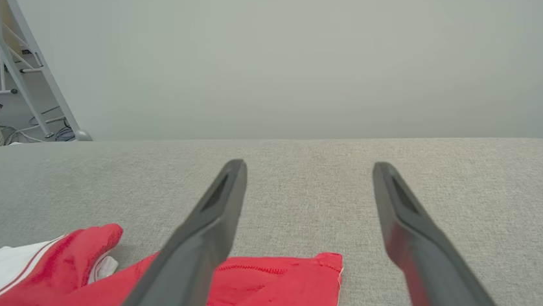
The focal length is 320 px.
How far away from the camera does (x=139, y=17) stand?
0.647m

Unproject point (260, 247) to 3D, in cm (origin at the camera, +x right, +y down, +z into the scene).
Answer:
(-0.9, 8.7, 29.7)

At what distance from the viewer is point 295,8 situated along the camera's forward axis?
55.9 centimetres

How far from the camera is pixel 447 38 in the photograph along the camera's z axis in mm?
526

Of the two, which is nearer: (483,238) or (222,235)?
(222,235)

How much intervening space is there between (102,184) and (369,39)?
484 millimetres

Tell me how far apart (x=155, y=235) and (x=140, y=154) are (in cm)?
19.2

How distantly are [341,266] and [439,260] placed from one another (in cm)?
20.4

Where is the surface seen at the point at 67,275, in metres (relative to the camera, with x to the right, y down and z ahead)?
(-0.158, 0.096, 0.261)

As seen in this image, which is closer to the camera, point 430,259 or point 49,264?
point 430,259

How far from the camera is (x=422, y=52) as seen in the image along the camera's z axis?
21.60 inches

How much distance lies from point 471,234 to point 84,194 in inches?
17.03

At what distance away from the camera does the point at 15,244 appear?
350 millimetres

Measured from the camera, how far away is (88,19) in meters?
0.677

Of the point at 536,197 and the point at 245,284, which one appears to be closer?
the point at 245,284

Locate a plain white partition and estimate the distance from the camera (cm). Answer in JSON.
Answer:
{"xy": [304, 24], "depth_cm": 57.3}

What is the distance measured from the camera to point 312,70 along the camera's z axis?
61.9 centimetres

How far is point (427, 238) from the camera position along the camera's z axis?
74 mm
